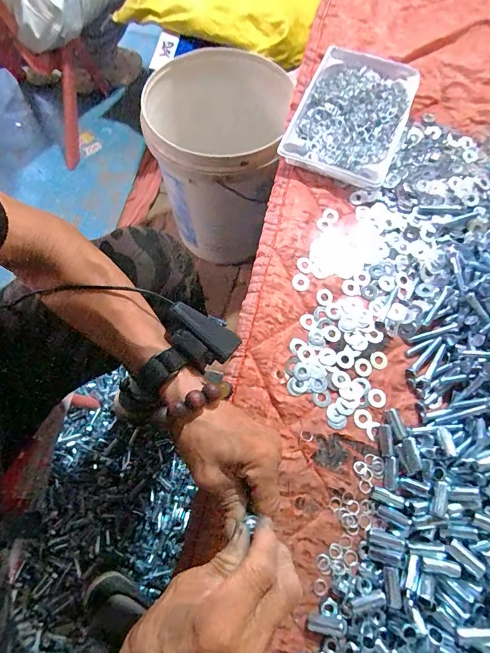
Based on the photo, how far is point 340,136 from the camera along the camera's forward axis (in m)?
0.56

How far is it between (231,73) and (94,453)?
85.5cm

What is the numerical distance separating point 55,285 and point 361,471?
0.36 metres

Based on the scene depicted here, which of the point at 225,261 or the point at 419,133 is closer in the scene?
the point at 419,133

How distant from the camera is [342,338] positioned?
0.46 metres

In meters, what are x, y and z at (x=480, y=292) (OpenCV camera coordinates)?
(0.275, -0.039, 0.442)

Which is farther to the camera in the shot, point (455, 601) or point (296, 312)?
point (296, 312)

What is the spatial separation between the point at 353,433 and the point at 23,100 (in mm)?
1303

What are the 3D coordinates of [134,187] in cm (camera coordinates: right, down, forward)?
(-32.3, -40.4, 112.5)

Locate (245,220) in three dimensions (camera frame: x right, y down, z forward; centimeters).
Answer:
(0.2, -23.2, 83.9)

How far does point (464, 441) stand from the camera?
39.7 cm

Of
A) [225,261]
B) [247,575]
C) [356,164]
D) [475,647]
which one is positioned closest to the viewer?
[247,575]

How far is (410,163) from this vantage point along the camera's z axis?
539 millimetres

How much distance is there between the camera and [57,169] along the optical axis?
3.761ft

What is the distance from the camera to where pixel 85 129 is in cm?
115.5

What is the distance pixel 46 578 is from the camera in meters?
0.69

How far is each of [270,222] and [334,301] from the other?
14.0cm

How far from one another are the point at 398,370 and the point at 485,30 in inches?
23.46

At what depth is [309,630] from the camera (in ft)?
1.18

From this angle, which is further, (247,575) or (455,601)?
(455,601)

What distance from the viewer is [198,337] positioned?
13.68 inches

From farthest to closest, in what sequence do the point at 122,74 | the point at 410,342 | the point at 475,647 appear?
the point at 122,74 → the point at 410,342 → the point at 475,647

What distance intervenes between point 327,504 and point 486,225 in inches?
15.82
